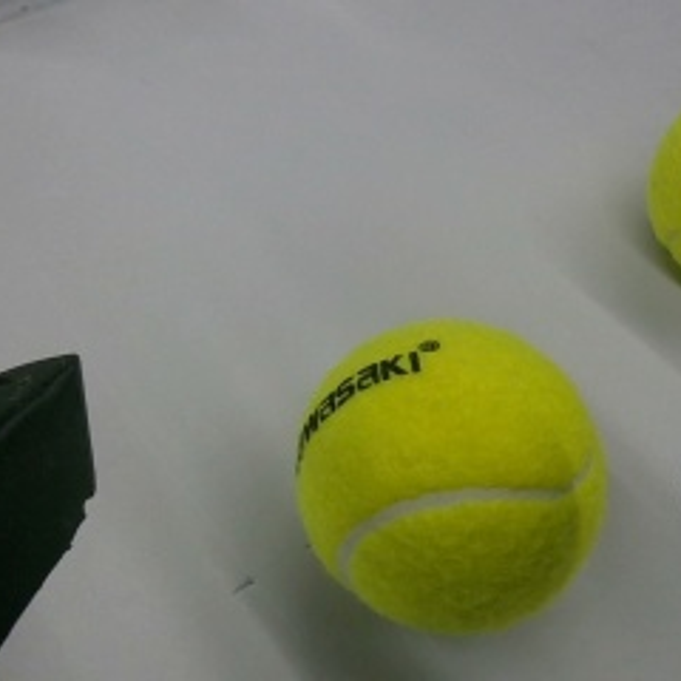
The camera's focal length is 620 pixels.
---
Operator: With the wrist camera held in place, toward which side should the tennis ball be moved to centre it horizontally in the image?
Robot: left
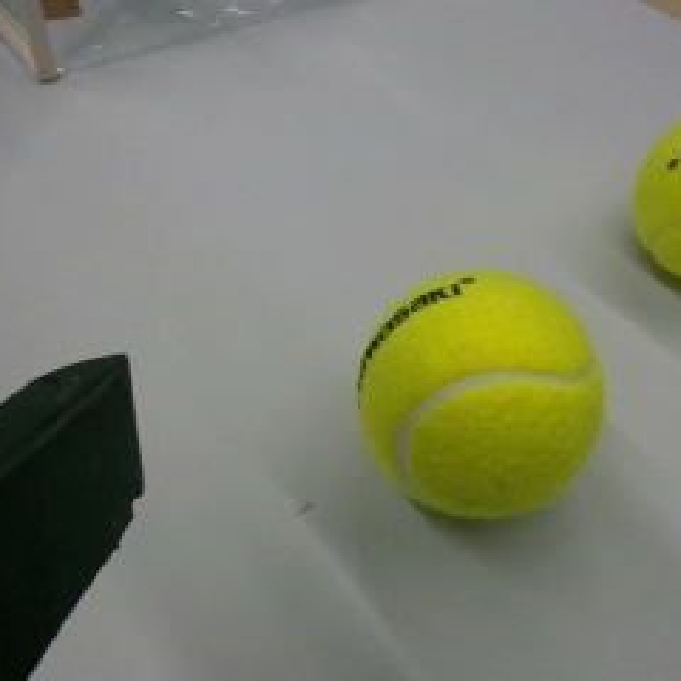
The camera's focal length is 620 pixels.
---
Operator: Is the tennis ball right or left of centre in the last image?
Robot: right
